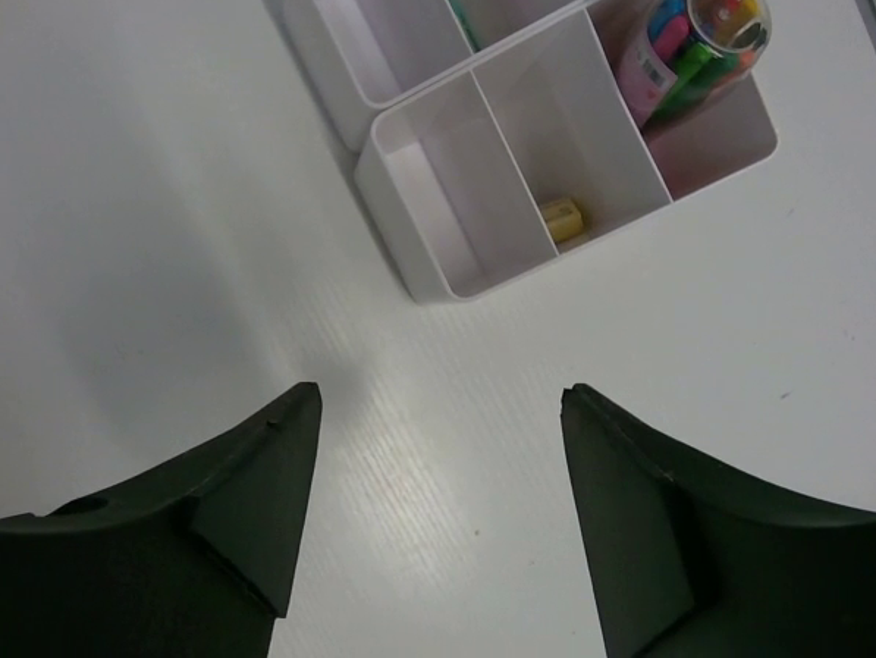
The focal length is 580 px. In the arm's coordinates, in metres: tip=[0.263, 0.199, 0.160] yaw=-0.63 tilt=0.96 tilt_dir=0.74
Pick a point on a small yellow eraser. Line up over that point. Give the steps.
Small yellow eraser: at (562, 219)
Spot straight below the gripper: (352, 375)
Error right in the image ≈ 0.102 m
Error up in the image ≈ 0.082 m
Image right, in the arm's axes = (cos(yaw), sin(yaw)) = (cos(-0.63), sin(-0.63)) = (0.808, -0.589)
Image up, in the arm's axes = (-sin(yaw), cos(yaw)) = (0.589, 0.808)
Move = error right · image right + error up · image up = 0.102 · (0.808, -0.589) + 0.082 · (0.589, 0.808) = (0.131, 0.006) m
Target = tip + move = (0.263, 0.199) + (0.131, 0.006) = (0.394, 0.205) m
Distance to move = √(0.131² + 0.006²) = 0.131 m
Already lined up (within 0.02 m)? 0.131 ≥ 0.02, so no
